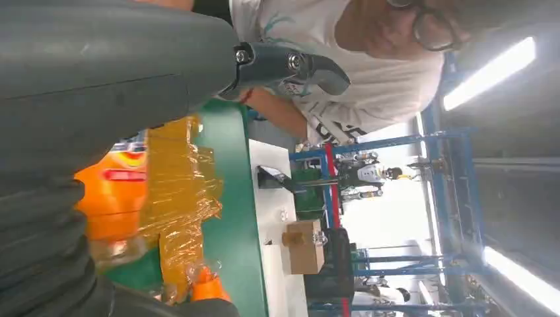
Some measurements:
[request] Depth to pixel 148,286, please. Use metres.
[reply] About 0.413 m
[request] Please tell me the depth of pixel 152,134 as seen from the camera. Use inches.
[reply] About 18.6 in
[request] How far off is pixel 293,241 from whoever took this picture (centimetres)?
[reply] About 114.6 cm
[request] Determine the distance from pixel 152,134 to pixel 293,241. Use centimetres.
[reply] About 81.3 cm
